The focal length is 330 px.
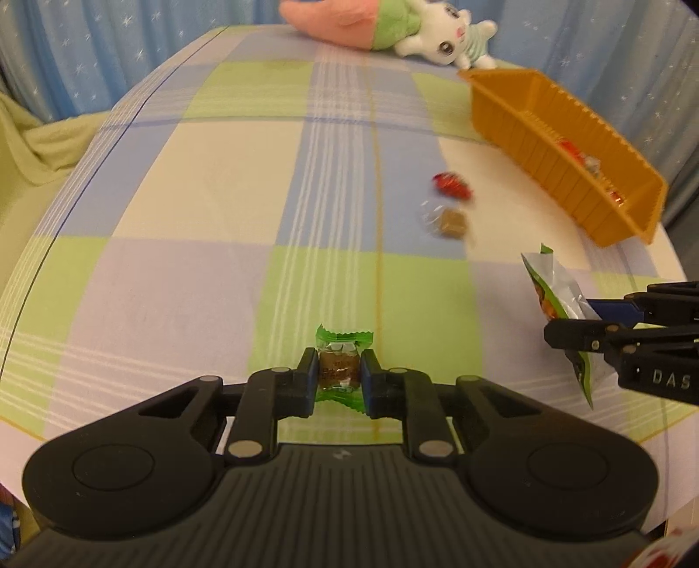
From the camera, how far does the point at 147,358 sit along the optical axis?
181 millimetres

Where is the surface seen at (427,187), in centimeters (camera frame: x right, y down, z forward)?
(7.9, -8.2, 28.4)

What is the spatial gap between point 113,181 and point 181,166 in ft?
0.257

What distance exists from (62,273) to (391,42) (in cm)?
54.4

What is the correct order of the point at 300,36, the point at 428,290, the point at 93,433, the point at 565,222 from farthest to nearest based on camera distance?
1. the point at 300,36
2. the point at 565,222
3. the point at 428,290
4. the point at 93,433

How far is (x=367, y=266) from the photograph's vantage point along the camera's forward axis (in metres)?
0.233

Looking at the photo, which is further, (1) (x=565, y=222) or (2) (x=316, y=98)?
(2) (x=316, y=98)

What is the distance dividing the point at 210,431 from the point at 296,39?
2.052 ft

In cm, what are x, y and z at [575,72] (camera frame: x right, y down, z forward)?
(66.9, -58.7, 61.2)

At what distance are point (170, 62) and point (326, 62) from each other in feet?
0.911

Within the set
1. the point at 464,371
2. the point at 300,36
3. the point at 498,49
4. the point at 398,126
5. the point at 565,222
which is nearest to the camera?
the point at 464,371

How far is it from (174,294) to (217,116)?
23.0 cm

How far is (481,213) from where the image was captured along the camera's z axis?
0.273 meters

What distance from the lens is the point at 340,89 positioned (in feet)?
1.211

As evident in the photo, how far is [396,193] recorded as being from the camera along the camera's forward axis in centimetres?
27.6

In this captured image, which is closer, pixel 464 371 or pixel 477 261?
pixel 464 371

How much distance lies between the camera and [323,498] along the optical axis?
0.047 m

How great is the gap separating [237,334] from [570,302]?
0.211 meters

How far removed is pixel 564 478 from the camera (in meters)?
0.043

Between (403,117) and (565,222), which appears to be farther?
(403,117)

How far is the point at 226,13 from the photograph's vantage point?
549 mm

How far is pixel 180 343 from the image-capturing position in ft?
0.623

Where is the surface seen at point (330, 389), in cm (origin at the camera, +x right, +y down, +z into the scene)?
(-0.5, 5.3, 14.7)
